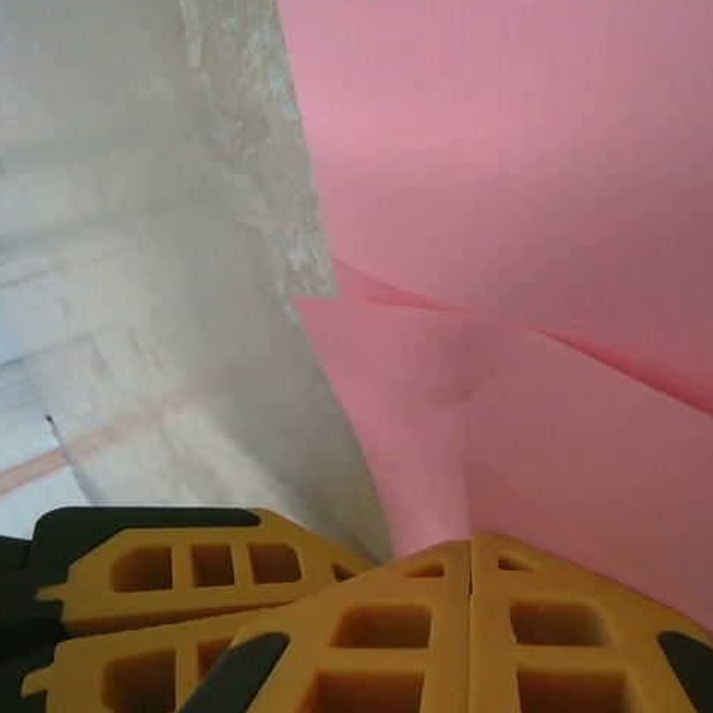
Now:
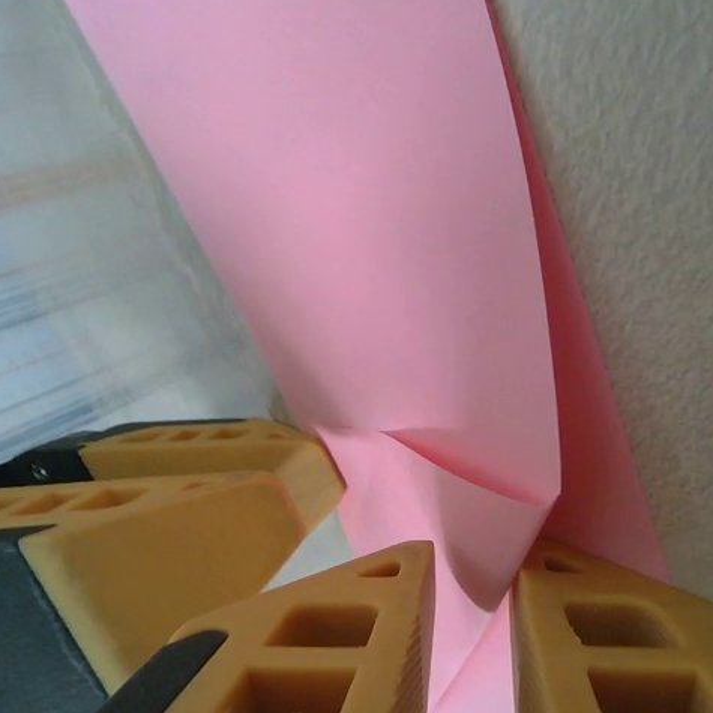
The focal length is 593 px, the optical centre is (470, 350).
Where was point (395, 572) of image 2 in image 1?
on the gripper
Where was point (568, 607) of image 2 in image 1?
on the gripper
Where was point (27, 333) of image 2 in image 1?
out of view
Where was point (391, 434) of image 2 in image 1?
[586, 349]
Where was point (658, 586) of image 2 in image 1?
on the gripper
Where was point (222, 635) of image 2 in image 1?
on the gripper
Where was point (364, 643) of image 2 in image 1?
on the gripper
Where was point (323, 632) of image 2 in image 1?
on the gripper
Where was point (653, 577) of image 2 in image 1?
on the gripper
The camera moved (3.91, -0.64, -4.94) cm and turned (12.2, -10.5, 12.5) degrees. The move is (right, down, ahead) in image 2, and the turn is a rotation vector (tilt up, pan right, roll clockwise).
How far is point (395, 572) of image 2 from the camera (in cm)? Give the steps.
Same point in image 1: it moves with the camera, so can't triangulate
Depth by eye ≈ 8.1 cm
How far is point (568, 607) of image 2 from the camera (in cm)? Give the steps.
Same point in image 1: it moves with the camera, so can't triangulate
Depth by eye ≈ 7.0 cm
